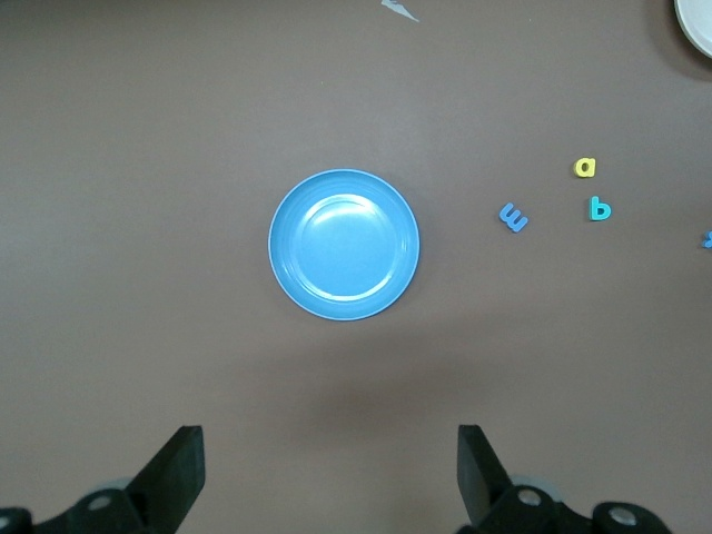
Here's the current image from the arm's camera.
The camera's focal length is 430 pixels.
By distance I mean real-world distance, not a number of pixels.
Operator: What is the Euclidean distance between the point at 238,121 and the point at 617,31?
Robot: 51.0 centimeters.
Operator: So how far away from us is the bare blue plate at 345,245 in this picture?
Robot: 58.2 centimeters.
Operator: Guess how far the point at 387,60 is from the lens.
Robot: 56.5 centimeters.
